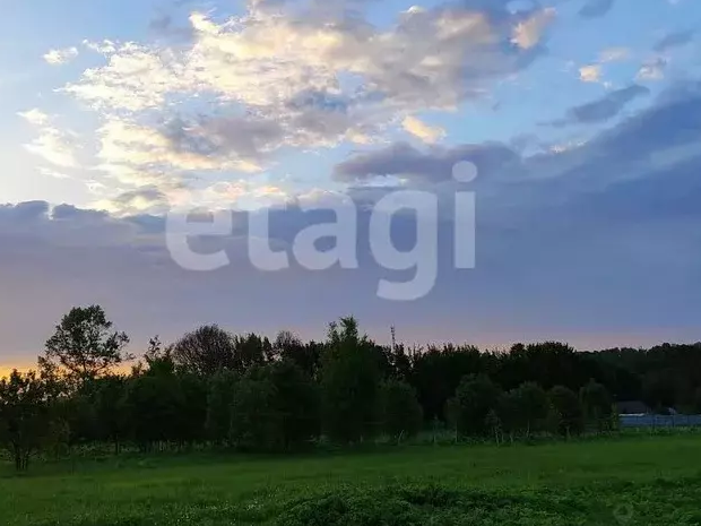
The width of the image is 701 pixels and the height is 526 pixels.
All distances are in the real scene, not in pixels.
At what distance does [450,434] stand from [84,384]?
31.3m

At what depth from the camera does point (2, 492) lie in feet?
91.3

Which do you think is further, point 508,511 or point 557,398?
point 557,398

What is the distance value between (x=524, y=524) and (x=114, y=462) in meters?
37.1

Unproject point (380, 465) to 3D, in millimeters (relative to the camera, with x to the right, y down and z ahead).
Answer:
(1301, 8971, 37950)

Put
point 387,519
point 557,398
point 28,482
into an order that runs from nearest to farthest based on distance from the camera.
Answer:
point 387,519 → point 28,482 → point 557,398

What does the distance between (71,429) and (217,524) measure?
134ft

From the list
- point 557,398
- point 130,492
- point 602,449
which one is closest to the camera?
point 130,492

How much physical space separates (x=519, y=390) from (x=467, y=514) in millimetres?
46017

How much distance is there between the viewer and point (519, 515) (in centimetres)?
1776

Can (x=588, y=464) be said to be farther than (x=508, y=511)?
Yes

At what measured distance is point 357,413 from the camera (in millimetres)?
57332

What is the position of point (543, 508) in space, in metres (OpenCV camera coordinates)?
(4.20, 5.37, 18.90)

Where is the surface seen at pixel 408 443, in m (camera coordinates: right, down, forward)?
(4.18, 13.15, 62.23)

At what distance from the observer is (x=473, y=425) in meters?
62.6

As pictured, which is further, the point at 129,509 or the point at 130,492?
the point at 130,492

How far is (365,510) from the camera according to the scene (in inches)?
707

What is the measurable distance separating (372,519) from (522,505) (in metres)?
3.85

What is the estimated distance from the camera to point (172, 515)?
19213 millimetres

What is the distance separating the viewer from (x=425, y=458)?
42719mm

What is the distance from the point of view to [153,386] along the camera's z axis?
5904cm

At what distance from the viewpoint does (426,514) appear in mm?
18144

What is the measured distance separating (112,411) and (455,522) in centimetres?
4581
